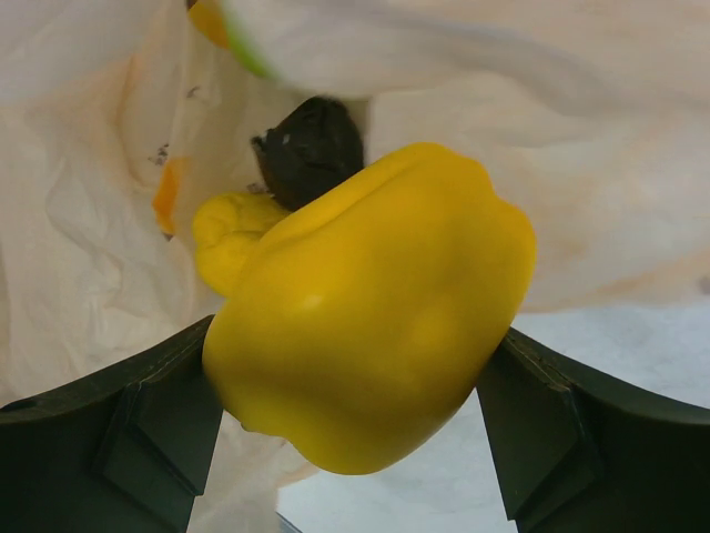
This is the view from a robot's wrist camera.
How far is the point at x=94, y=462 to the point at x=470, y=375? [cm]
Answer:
8.4 cm
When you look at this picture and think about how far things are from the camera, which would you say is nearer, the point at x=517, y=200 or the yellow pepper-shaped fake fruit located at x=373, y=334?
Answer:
the yellow pepper-shaped fake fruit located at x=373, y=334
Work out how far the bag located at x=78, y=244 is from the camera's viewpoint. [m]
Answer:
0.318 m
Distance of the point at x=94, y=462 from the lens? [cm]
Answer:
7.0 cm
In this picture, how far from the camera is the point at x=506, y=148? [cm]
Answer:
25.0 cm
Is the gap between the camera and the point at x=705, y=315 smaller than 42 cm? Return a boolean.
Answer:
true
